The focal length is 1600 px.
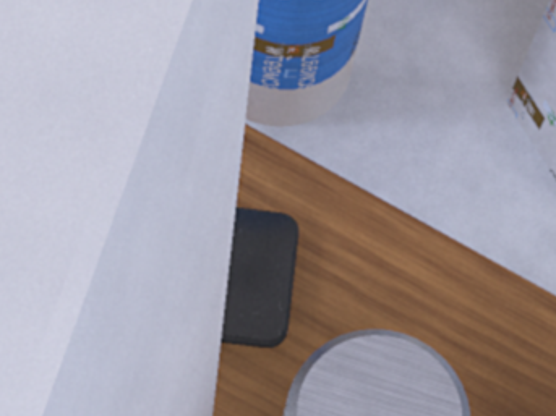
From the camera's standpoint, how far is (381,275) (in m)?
0.78

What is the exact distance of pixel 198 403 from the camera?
0.62 meters

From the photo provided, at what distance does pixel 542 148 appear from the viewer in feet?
2.63

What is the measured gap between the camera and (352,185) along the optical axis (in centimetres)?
79.5

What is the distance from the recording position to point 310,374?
63.8 cm

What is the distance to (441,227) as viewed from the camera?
2.589 feet

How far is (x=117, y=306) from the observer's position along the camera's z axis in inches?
12.04
